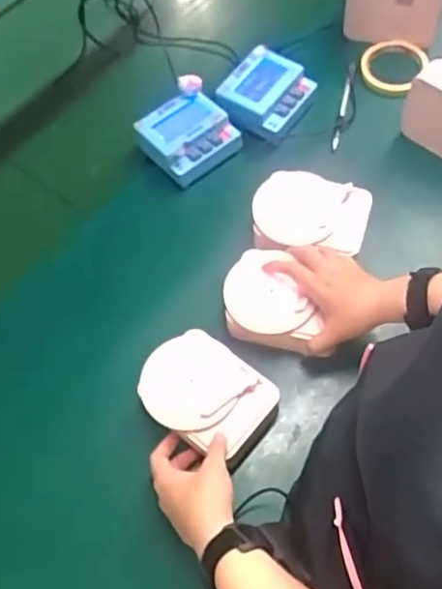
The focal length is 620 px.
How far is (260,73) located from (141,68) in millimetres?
221

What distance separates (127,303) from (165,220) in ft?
0.38

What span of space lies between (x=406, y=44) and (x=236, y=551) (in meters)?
0.74

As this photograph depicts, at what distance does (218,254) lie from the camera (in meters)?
0.83

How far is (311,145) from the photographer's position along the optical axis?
2.715 ft

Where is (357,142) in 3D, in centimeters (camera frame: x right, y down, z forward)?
(18.4, -20.0, 82.8)

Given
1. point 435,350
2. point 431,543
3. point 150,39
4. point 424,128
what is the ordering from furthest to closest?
point 150,39 > point 424,128 > point 435,350 > point 431,543

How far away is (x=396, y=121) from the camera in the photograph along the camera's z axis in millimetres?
825

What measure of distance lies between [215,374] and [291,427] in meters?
0.10

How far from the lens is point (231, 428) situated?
2.033 ft

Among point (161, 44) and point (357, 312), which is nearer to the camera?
point (357, 312)

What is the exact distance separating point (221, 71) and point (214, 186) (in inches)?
10.12

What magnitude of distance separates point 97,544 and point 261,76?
60.3 cm

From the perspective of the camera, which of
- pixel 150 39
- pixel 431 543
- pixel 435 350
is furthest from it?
pixel 150 39

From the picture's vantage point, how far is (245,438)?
2.029 feet

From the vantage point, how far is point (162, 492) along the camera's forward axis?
0.57m

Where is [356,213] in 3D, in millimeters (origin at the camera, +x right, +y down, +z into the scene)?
(159, -93, 719)

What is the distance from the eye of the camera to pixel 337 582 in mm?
441

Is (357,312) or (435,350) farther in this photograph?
(357,312)

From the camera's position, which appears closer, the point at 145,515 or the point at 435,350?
the point at 435,350

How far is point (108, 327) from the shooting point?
2.572 ft

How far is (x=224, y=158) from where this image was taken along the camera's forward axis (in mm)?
818

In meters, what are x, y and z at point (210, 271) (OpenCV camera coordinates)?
(-0.011, -0.029, 0.824)
